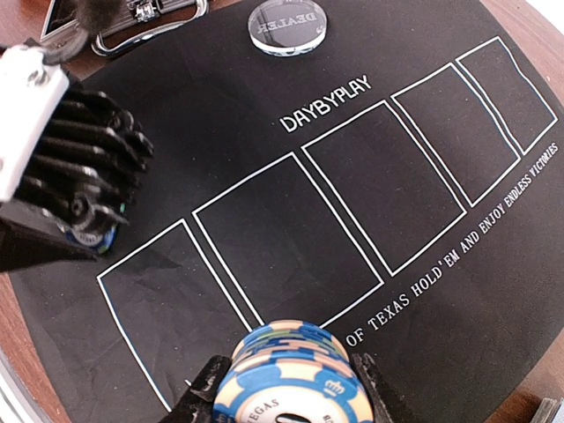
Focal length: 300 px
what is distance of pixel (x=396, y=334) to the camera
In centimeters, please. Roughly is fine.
approx. 16 cm
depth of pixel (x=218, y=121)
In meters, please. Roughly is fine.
approx. 0.19 m
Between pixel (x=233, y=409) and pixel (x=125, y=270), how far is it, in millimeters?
approx. 132 mm
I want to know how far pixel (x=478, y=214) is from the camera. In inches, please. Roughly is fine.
approx. 7 in
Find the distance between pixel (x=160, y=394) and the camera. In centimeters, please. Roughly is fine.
approx. 14 cm
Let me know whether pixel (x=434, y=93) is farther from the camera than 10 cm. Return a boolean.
true
